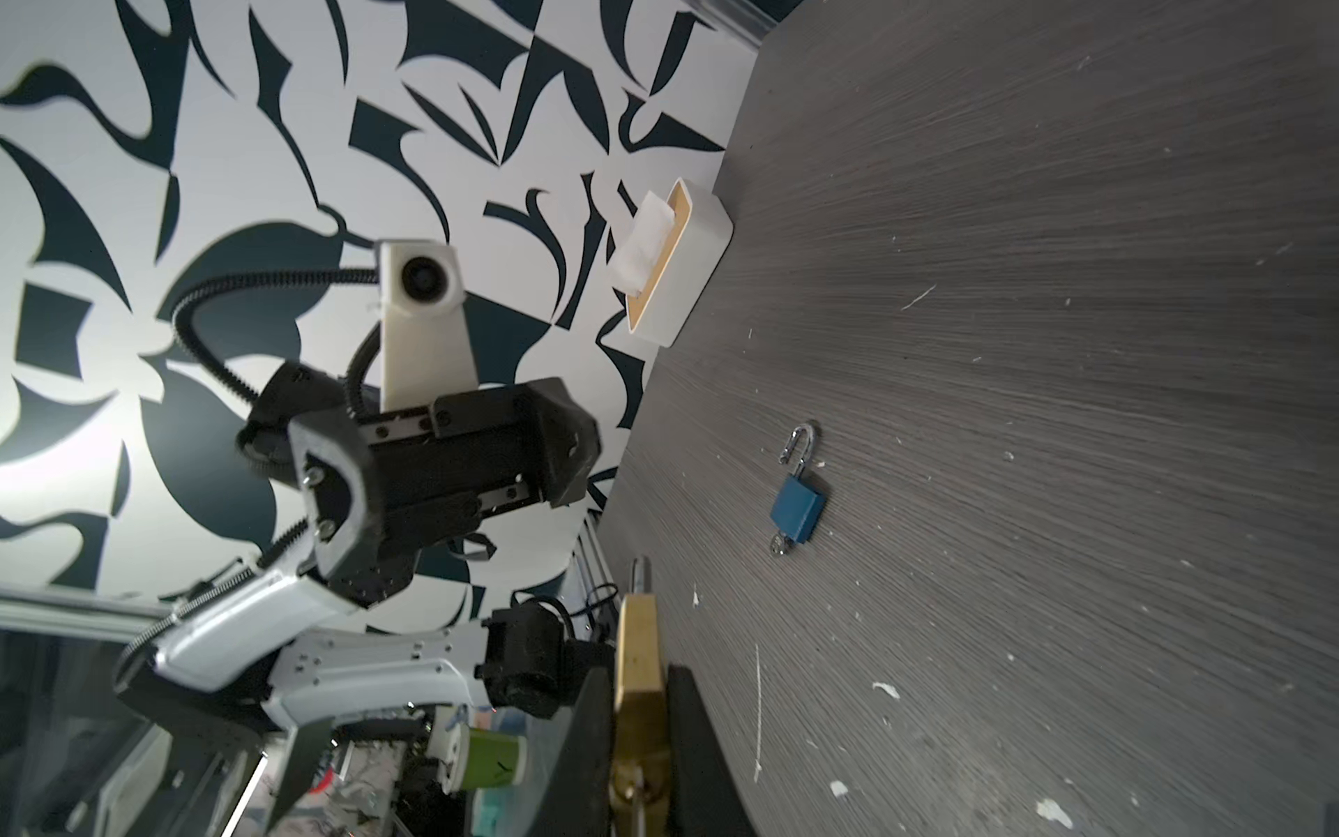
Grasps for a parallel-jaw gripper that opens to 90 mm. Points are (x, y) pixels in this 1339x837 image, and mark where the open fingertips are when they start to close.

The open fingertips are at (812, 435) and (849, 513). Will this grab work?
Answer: No

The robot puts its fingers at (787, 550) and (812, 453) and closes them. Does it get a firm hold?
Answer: Yes

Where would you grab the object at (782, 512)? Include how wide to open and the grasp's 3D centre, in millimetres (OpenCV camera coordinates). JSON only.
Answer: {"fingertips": [[791, 549], [814, 460]], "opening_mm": 61, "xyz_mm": [116, 54, 334]}

